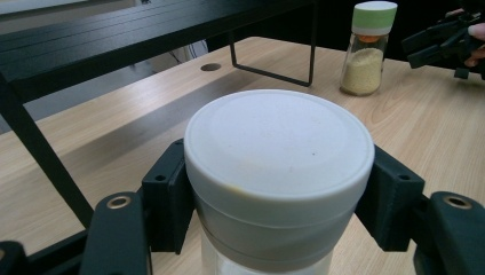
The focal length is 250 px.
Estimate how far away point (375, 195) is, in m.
0.079
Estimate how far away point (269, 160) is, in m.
0.068
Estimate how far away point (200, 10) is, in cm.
31.5
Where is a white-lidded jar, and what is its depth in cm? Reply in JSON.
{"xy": [278, 177], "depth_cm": 6.3}
